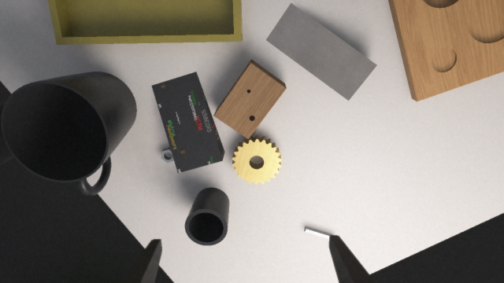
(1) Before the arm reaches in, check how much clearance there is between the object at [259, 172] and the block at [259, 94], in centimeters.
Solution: About 0.6 centimeters
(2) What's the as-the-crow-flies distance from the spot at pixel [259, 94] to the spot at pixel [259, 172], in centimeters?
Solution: About 10.1 centimeters
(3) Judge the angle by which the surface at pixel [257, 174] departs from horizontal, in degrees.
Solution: About 0 deg
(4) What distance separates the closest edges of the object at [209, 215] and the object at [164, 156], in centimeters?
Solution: About 5.4 centimeters
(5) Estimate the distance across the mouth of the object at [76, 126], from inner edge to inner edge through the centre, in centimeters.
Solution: About 9.5 centimeters
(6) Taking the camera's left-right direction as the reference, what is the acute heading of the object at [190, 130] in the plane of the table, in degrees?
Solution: About 73 deg
